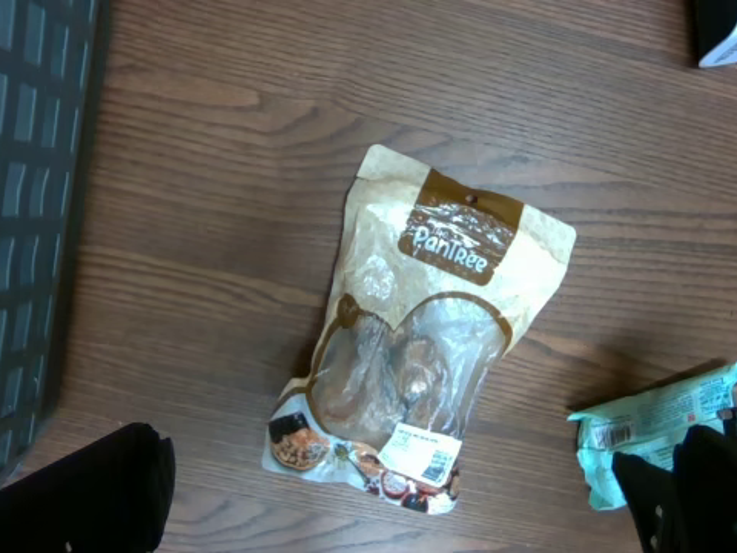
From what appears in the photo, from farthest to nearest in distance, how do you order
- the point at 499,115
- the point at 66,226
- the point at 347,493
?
the point at 347,493
the point at 499,115
the point at 66,226

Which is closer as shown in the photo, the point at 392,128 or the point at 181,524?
the point at 392,128

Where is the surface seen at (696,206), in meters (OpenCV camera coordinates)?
(0.240, -0.051, 0.345)

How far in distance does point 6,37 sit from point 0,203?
2.82 inches

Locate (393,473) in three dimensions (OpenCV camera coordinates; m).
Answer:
(0.017, 0.132, 0.333)

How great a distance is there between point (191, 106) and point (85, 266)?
129mm

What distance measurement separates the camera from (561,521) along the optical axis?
1.210ft

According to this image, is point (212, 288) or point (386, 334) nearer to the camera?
point (386, 334)

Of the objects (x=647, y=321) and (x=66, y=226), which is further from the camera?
(x=647, y=321)

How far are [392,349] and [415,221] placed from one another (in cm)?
8.4

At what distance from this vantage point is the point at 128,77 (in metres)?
0.34

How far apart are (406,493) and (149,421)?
0.19 meters

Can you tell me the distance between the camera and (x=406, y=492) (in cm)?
33.7

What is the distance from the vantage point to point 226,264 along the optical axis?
35.0cm

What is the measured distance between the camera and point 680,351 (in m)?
0.36

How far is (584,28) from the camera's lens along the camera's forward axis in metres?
0.33

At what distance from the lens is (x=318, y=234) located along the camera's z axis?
347 millimetres

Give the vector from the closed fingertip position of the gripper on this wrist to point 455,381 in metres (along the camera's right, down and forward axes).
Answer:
(0.052, 0.036, 0.235)

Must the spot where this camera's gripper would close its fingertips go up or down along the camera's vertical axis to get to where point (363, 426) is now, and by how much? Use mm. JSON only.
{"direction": "down", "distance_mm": 63}

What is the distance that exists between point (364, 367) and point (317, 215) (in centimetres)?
10.8

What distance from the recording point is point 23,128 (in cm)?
24.5

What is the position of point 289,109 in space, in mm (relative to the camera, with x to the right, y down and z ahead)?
(-52, -112, 339)

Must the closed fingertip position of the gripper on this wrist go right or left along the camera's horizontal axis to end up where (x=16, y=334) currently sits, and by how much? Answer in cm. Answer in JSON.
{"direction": "left", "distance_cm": 19.2}

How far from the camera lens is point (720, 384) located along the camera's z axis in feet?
1.09

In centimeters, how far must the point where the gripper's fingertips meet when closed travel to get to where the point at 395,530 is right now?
31.6

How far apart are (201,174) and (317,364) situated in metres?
0.15

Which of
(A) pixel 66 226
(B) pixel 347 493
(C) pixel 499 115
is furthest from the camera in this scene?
(B) pixel 347 493
